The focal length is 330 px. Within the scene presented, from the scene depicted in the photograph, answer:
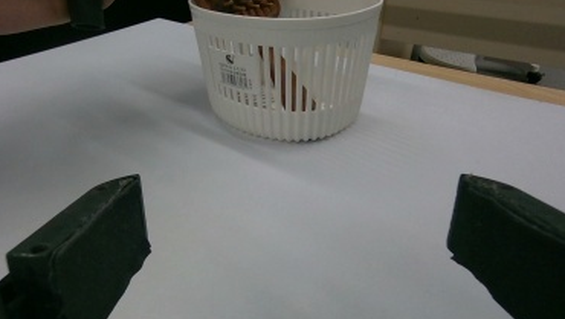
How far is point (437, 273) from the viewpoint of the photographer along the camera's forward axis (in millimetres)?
182

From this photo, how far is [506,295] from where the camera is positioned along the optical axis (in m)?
0.076

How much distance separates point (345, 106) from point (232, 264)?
161 mm

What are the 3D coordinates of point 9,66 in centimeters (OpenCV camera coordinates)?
(-37.5, -12.8, 44.0)

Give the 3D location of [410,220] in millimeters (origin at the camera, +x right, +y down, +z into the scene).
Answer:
(81, 39, 214)

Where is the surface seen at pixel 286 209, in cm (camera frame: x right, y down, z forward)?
(0.2, 3.4, 22.2)

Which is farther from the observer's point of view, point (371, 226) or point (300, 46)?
point (300, 46)

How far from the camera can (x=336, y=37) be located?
233 mm

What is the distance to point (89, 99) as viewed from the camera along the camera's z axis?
1.167 ft

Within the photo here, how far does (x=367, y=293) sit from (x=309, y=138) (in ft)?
0.462

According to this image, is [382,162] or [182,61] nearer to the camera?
[382,162]

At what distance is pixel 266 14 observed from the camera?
0.986ft

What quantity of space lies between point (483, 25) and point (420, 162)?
1250 millimetres

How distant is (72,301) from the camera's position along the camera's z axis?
2.27 inches

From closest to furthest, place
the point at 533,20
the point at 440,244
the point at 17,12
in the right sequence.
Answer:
the point at 440,244 → the point at 17,12 → the point at 533,20

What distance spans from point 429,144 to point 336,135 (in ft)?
0.253

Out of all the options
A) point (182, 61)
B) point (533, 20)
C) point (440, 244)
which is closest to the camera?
point (440, 244)

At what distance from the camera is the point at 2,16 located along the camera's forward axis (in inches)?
8.83

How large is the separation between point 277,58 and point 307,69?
0.078ft

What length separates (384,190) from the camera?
0.238 meters

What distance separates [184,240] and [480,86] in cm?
39.3

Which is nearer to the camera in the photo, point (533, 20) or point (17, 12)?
point (17, 12)

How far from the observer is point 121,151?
0.276 metres
